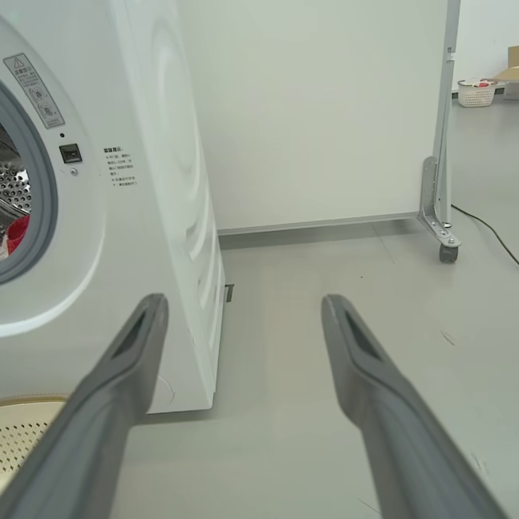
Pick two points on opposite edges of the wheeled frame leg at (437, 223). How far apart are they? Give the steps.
Actual size: about 24.1 cm
Edges: (422, 168), (448, 263)
Size in the image = sqrt((448 - 422)^2 + (263 - 168)^2) = 98 px
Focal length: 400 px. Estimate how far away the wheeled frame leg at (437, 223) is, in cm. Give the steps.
Distance from the camera = focal length * actual size / size in the image = 400 * 24.1 / 98 = 98.4 cm
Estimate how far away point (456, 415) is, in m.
0.579
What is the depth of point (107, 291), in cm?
49.4
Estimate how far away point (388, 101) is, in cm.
87.8
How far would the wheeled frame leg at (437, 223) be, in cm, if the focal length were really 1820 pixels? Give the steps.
Distance from the camera = focal length * actual size / size in the image = 1820 * 24.1 / 98 = 447.6 cm
